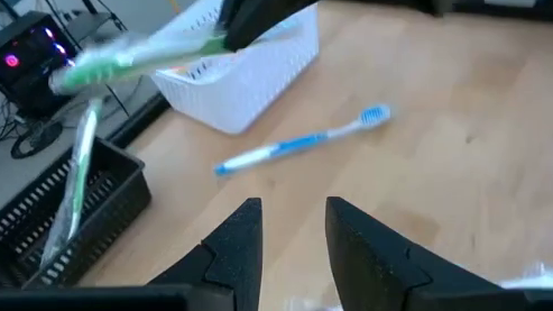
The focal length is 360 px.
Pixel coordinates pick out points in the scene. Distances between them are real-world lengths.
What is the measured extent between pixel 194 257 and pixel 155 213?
31.8cm

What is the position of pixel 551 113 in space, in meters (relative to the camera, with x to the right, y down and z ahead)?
(0.241, -0.037, 0.329)

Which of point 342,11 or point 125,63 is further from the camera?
point 342,11

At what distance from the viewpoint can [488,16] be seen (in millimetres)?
436

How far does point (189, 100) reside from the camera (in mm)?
398

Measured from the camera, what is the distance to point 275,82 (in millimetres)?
412

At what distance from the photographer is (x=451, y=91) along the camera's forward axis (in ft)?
1.231

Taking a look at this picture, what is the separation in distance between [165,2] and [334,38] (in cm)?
276.0

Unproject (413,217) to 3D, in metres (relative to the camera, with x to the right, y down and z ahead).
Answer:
(0.109, 0.049, 0.298)

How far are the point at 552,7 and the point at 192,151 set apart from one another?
0.417m

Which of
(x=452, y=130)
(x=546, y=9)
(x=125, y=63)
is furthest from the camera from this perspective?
(x=546, y=9)

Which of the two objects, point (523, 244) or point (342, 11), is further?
point (342, 11)

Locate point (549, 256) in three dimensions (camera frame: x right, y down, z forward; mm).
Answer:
(185, 68, 256)

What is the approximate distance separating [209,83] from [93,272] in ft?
0.684

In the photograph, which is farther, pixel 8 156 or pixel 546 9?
pixel 8 156

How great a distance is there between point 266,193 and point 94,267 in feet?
0.583

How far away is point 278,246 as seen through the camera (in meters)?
0.309

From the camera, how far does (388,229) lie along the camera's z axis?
83mm

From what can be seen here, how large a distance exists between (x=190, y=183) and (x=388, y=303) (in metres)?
0.332

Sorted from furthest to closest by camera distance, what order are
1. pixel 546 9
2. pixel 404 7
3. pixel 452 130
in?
1. pixel 404 7
2. pixel 546 9
3. pixel 452 130

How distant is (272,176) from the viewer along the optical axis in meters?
0.359

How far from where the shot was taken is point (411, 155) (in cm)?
33.6

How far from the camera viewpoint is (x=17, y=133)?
211.6cm
